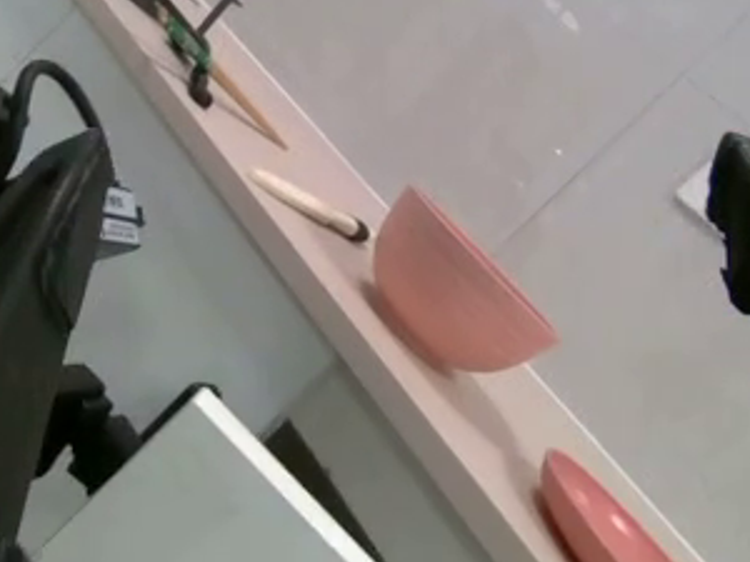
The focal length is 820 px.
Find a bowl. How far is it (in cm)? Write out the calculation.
Position in the image: (453, 300)
Edge pixels: (378, 230), (514, 366)
Apparent span = sqrt((514 - 378)^2 + (366 - 230)^2) = 192 px
True span ≈ 12.8 cm
Distance from the camera = focal length * true span / apparent span = 820 * 12.8 / 192 = 54.7 cm
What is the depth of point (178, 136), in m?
0.580
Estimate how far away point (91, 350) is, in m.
0.563
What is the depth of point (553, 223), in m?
1.077
